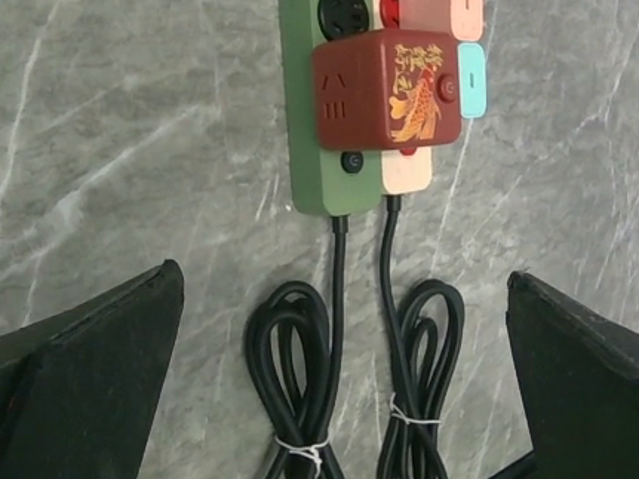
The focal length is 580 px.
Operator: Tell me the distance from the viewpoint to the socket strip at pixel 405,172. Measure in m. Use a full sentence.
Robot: The distance between the lens and the socket strip at pixel 405,172 is 0.367 meters.
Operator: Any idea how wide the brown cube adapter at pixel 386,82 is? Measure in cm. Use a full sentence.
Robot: For the brown cube adapter at pixel 386,82, the width is 7.4 centimeters.
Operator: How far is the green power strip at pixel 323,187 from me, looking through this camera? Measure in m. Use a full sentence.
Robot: The green power strip at pixel 323,187 sits 0.324 meters from the camera.
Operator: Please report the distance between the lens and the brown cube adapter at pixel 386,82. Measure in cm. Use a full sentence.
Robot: From where the picture was taken, the brown cube adapter at pixel 386,82 is about 26.8 centimeters away.
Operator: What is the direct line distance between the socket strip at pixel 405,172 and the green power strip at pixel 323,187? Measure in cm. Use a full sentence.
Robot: distance from the socket strip at pixel 405,172 to the green power strip at pixel 323,187 is roughly 6.6 centimeters
